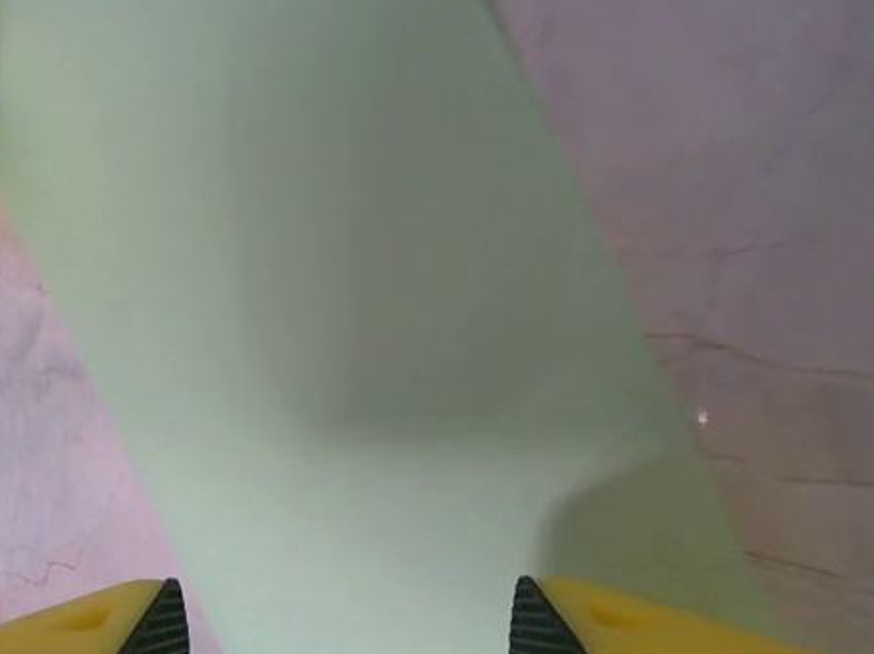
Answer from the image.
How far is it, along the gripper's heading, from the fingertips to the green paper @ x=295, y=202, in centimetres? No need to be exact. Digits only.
3
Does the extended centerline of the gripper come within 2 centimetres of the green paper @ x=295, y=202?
no
